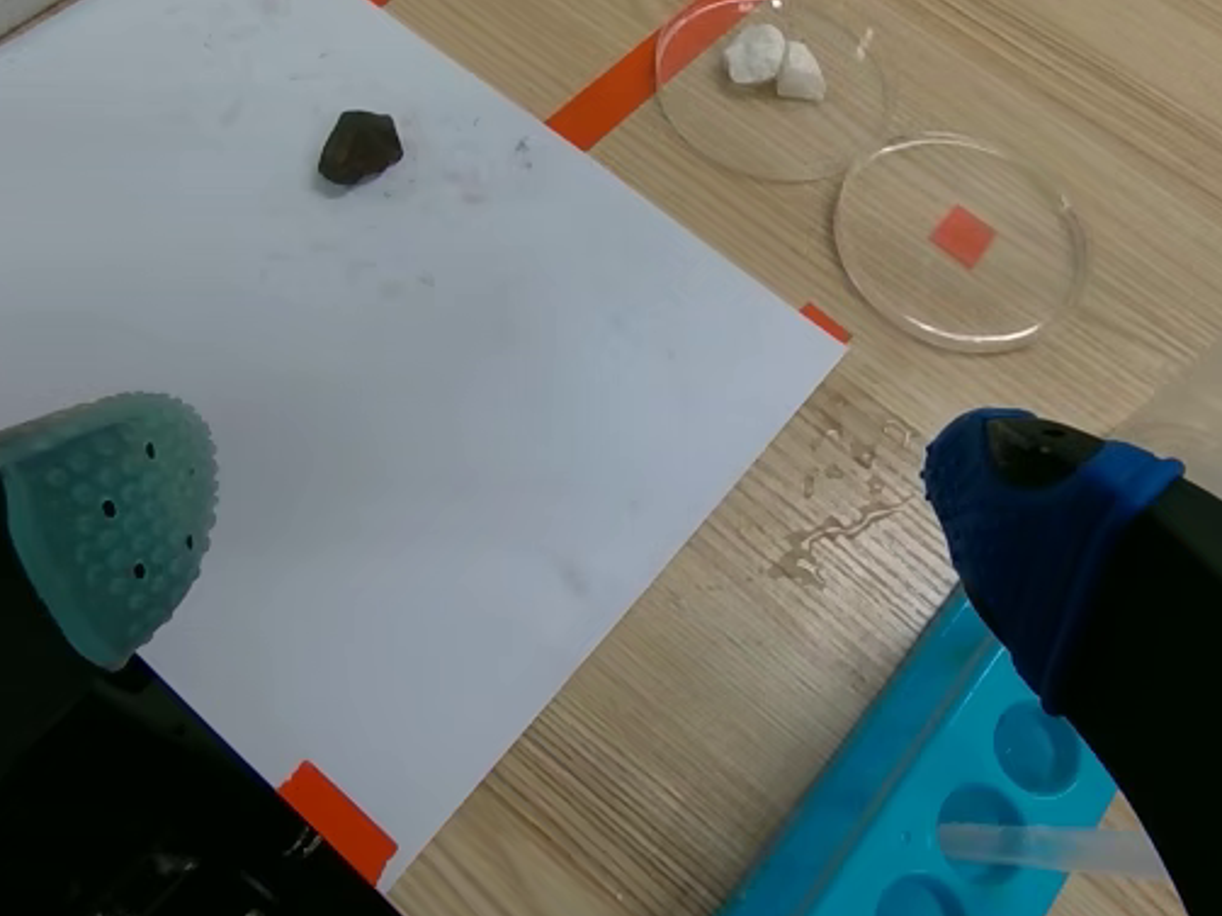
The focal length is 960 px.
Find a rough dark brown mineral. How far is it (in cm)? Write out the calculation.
Pixel: (365, 142)
Opposite edges: (324, 149), (402, 149)
Apparent span = 402 − 324 = 78 px
Physical span ≈ 2.6 cm
Depth = focal length × physical span ÷ apparent span = 960 × 2.6 ÷ 78 = 32.0 cm
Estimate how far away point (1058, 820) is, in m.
0.245
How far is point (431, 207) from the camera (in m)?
0.327
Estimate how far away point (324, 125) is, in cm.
33.6
